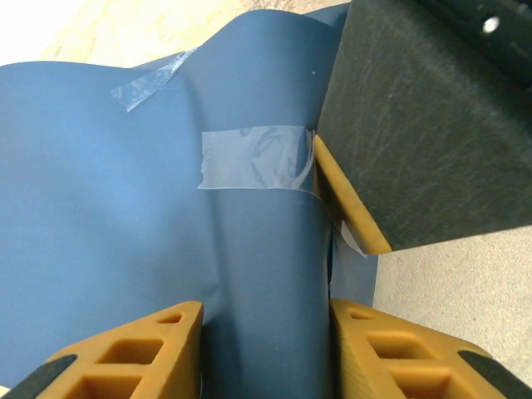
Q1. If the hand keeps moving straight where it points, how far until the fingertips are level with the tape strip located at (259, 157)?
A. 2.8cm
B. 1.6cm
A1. B.

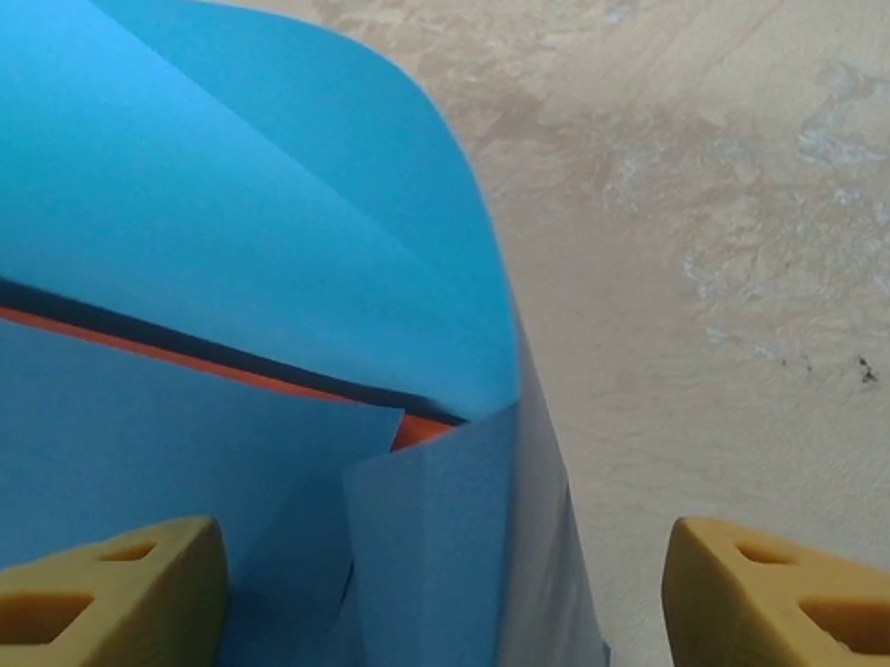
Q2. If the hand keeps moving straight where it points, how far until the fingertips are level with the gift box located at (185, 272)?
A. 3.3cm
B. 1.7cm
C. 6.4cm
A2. B.

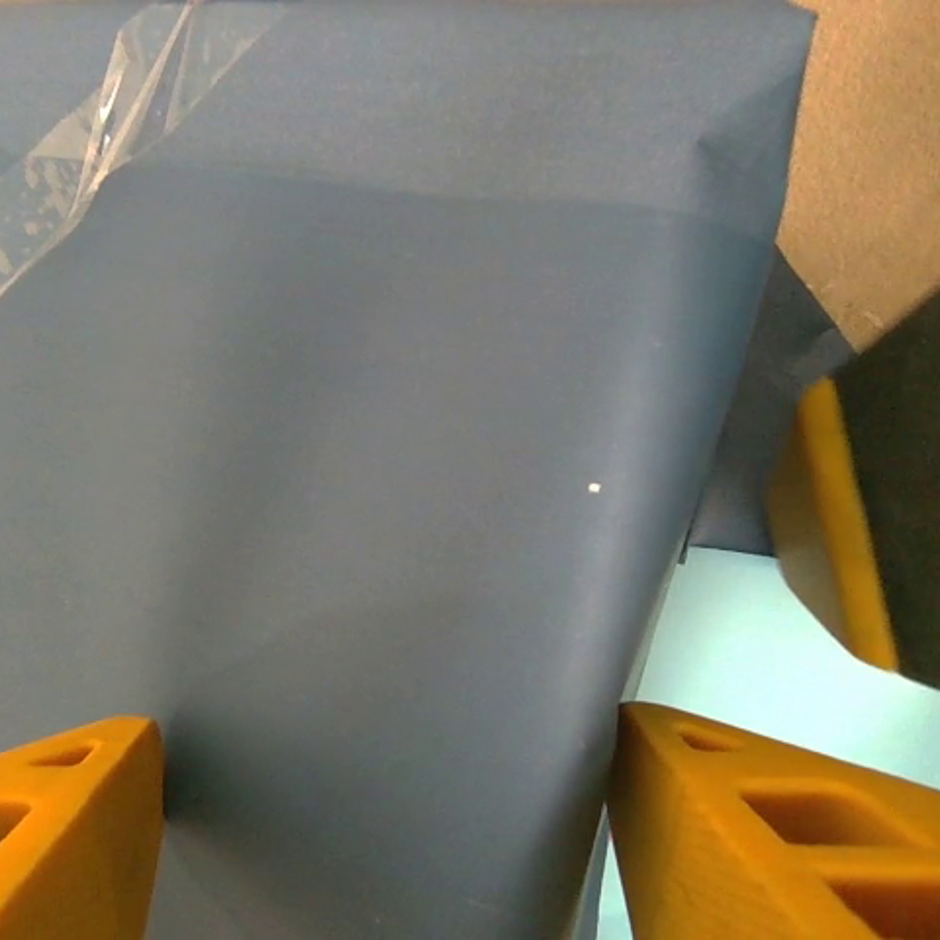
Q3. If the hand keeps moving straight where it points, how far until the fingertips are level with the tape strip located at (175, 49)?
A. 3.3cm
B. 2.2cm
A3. A.

